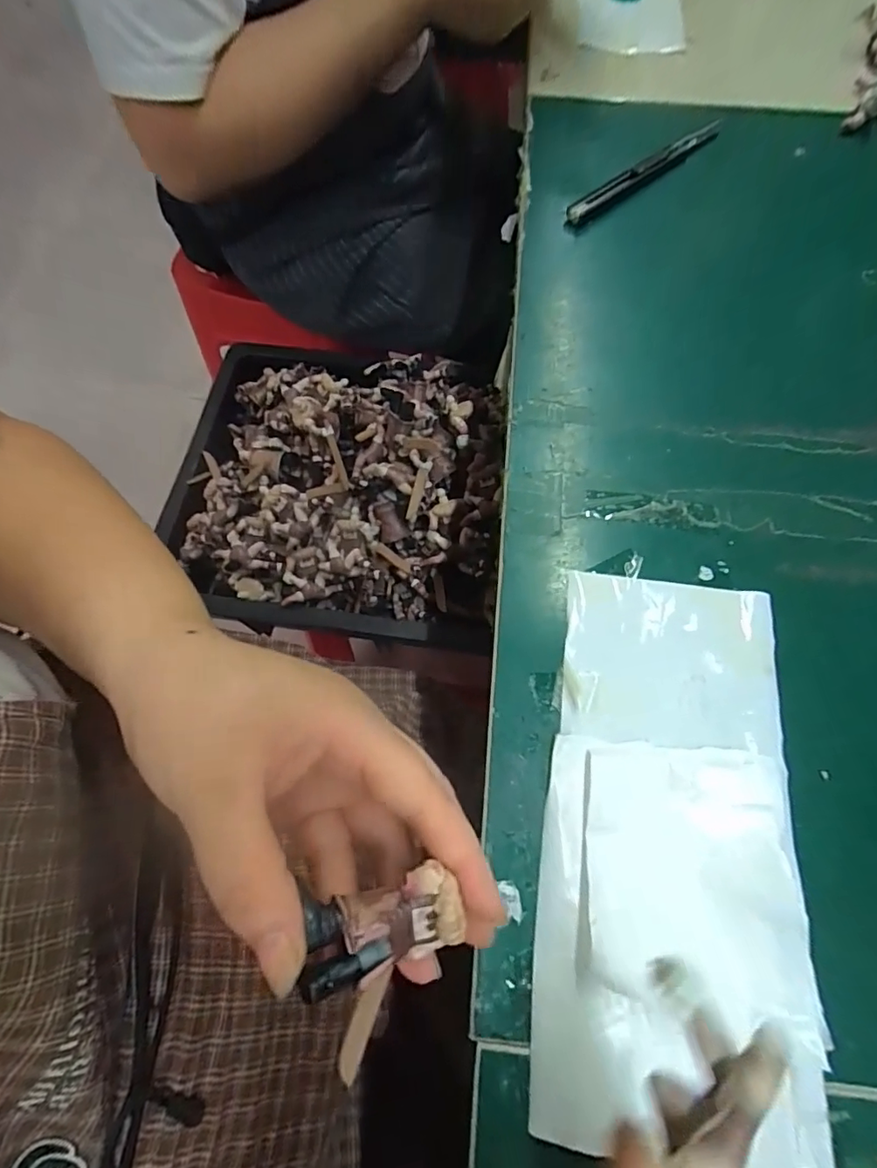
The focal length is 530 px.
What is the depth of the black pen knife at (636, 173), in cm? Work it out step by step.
Edge pixels: (565, 223), (719, 125)
True size across the view ≈ 13.7 cm
Size in pixels = √((719 - 565)² + (223 - 125)²) = 183 px
Distance from the camera = focal length × true size / size in pixels = 530 × 13.7 / 183 = 39.7 cm
